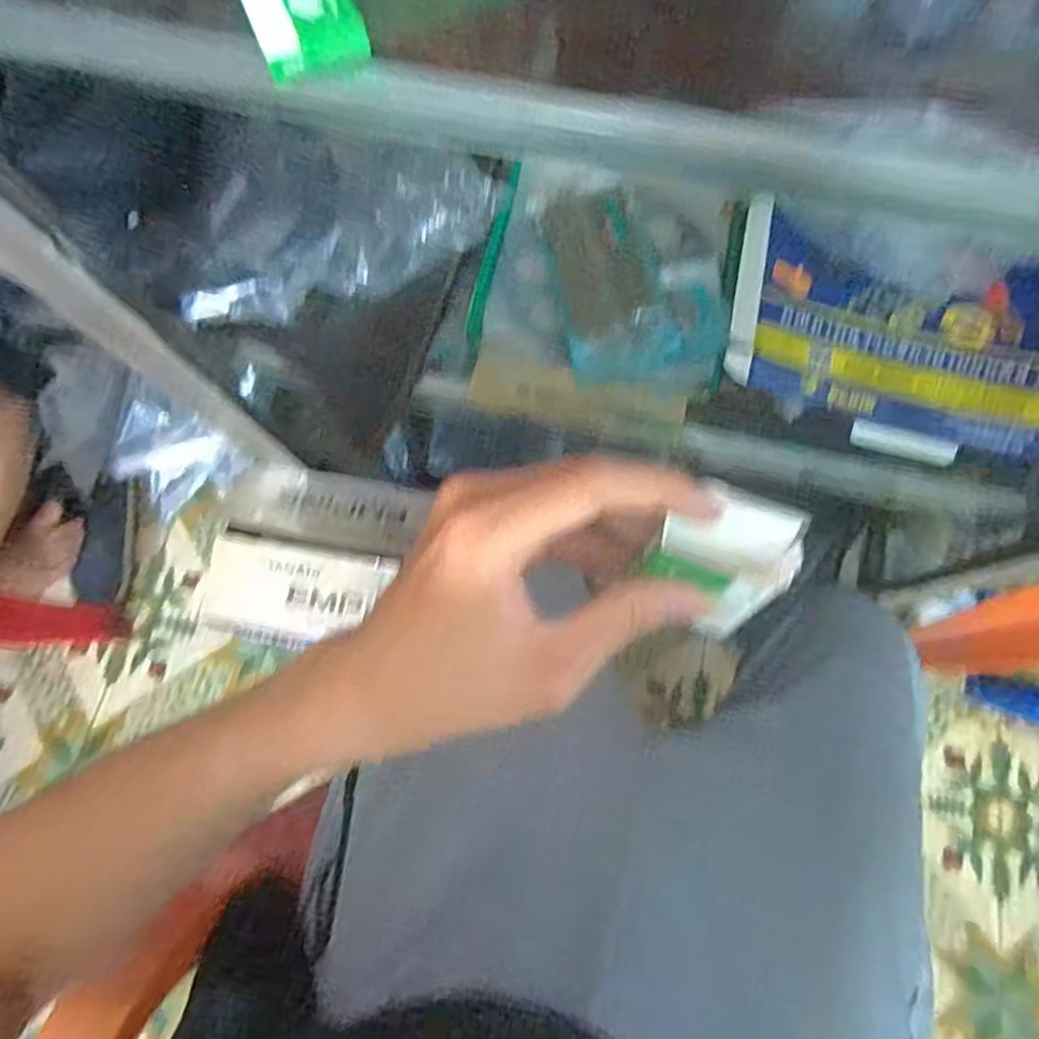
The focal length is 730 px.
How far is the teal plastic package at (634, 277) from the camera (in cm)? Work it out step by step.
Edge pixels: (634, 191), (634, 384)
Real span ≈ 18.1 cm
Apparent span = 384 − 191 = 193 px
Depth = focal length × real span / apparent span = 730 × 18.1 / 193 = 68.5 cm
